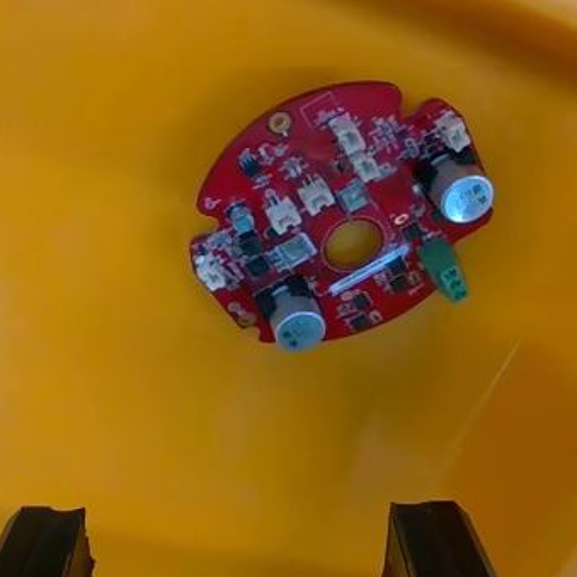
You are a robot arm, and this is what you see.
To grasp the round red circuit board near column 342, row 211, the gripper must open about 0.089 m.
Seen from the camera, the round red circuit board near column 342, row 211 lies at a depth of 0.202 m.
